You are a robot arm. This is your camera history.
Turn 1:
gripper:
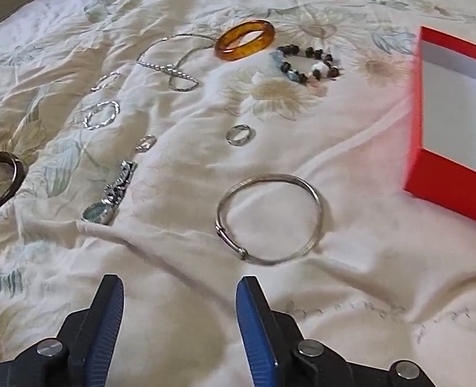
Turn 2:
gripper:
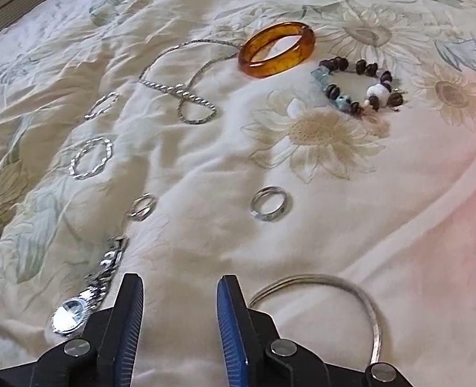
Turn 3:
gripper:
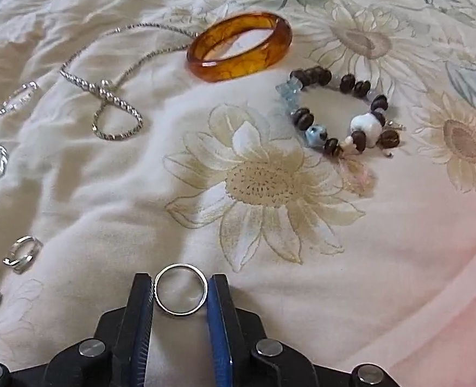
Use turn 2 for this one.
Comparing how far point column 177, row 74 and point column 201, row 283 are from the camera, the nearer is point column 201, row 283.
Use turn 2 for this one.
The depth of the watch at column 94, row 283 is 17 centimetres.
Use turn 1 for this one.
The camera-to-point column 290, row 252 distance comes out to 19 centimetres.
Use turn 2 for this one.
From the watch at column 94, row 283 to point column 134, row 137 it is 12 centimetres.
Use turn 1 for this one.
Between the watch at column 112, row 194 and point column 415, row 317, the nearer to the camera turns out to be point column 415, row 317.
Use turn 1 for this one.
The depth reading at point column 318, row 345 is 8 centimetres.
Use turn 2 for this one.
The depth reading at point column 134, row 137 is 24 centimetres.
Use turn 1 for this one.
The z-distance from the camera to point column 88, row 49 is 37 centimetres.
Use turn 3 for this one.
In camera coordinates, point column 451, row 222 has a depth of 13 centimetres.
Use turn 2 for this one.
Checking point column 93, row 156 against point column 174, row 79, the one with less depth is point column 93, row 156.
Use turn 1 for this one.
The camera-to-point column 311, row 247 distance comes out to 19 centimetres.
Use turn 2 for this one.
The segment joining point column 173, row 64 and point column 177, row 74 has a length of 2 centimetres.
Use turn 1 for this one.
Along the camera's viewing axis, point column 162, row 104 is 30 centimetres out.
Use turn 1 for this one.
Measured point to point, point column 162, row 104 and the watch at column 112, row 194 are 11 centimetres apart.
